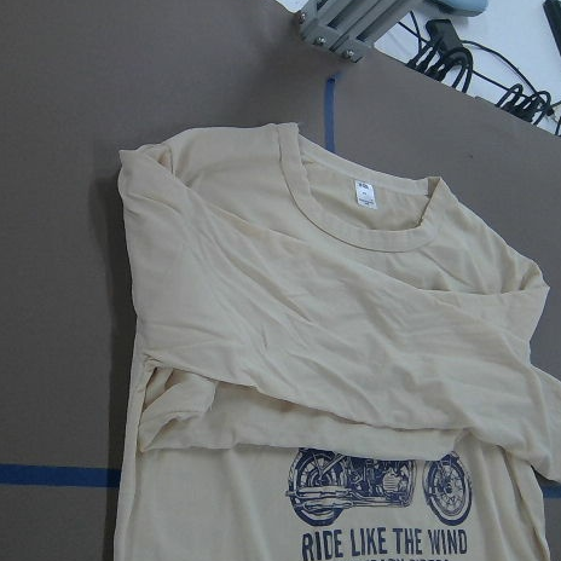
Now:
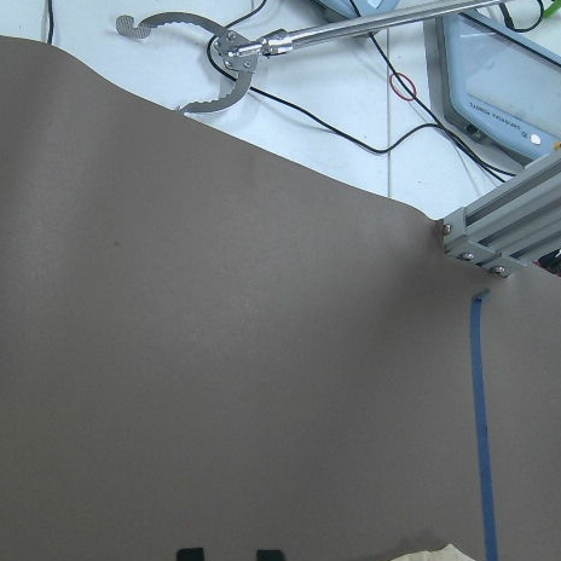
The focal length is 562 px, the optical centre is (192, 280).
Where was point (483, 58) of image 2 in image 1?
out of view
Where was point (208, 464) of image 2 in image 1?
[96, 195]
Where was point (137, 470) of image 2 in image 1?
[34, 197]
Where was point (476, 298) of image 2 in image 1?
[330, 78]
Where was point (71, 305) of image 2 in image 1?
out of view
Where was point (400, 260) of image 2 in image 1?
[262, 45]
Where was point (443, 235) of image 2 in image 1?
[299, 23]
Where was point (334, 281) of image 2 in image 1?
[201, 59]
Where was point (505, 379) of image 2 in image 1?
[353, 143]
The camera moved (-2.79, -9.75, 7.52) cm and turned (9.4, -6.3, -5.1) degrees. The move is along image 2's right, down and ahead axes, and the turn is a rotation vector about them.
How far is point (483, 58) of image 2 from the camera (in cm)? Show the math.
Match in image 1: out of view, so can't triangulate
Depth ≈ 73.9 cm
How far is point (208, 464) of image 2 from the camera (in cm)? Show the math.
Match in image 1: (96, 195)
Lens distortion: small
Without the rotation = (96, 195) rotated by (-9.4, 6.3, 5.1) degrees = (163, 283)
Shift in y = 283 - 464 = -181 px
Pixels from centre = 283 - 280 = 3 px
Depth = (focal length × move down - pixels from centre × move ahead) / shift = (562 × (-9.75) - 3 × 7.52) / (-181) = (-5479.5 - 22.56) / (-181) = -5502.06 / (-181) = 30.4 cm
